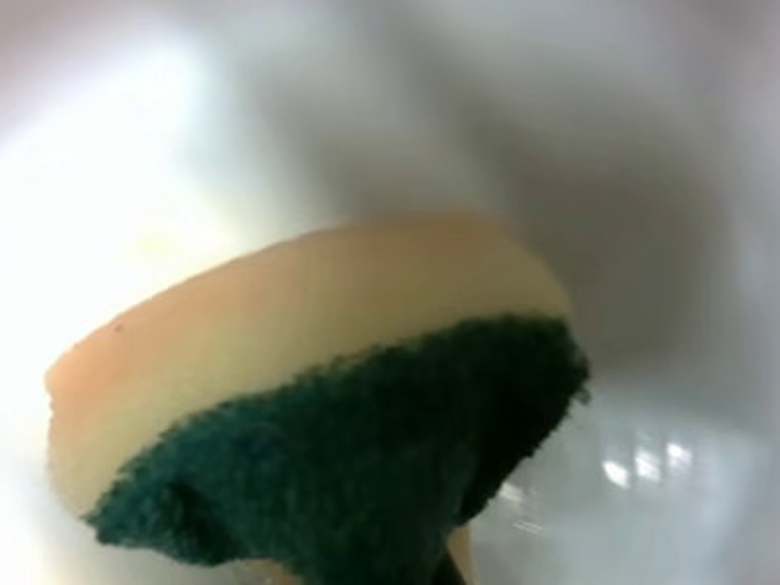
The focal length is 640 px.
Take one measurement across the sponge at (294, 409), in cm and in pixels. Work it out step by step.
Real size ~ 5.9 cm
Endpoints: (179, 559), (444, 214)
Apparent size = sqrt((444 - 179)**2 + (559 - 214)**2) = 435 px
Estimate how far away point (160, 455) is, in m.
0.08
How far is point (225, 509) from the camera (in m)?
0.08
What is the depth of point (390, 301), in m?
0.08
